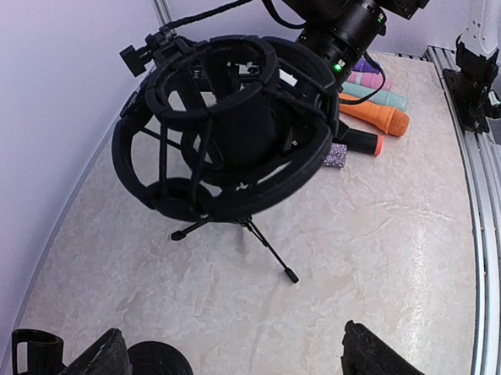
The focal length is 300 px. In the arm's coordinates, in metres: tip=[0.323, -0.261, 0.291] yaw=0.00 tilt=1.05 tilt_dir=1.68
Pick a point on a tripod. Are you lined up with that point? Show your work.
Tripod: pixel (253, 230)
Where the gripper would land if lowered vertically: (282, 362)
Gap right in the picture ≈ -0.025 m
Gap up in the picture ≈ 0.181 m
Picture right, in the arm's axes = (cos(yaw), sin(yaw)) = (cos(0.00), sin(0.00)) = (1.000, 0.000)
Picture up, in the arm's axes = (-sin(yaw), cos(yaw)) = (0.000, 1.000)
Move = gap right × picture right + gap up × picture up = -0.025 × (1.000, 0.000) + 0.181 × (0.000, 1.000) = (-0.025, 0.181) m
New position = tip + move = (0.323, -0.261) + (-0.025, 0.181) = (0.298, -0.080) m
Distance to move = √((-0.025)² + 0.181²) = 0.183 m
Lined up (within 0.02 m)? 0.183 ≥ 0.02, so no
